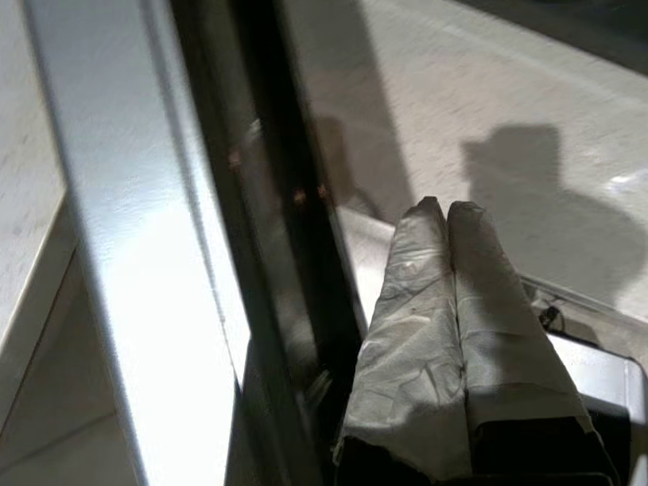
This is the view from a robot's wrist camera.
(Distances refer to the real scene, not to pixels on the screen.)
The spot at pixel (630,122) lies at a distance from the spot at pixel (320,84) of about 25 centimetres.
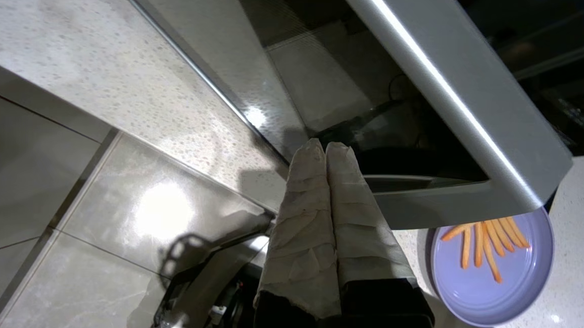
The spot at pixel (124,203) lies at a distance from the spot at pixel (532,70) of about 122 centimetres.
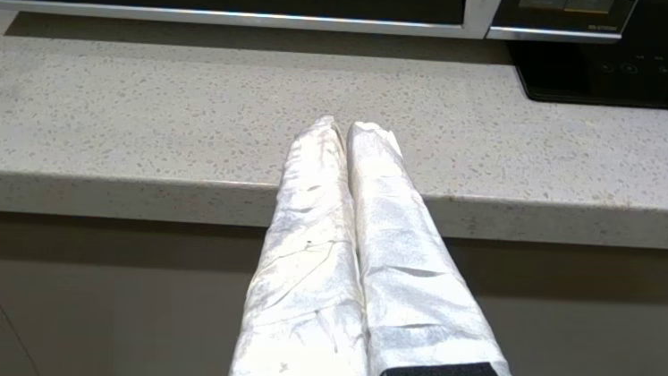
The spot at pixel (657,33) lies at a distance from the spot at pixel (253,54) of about 33 centimetres.
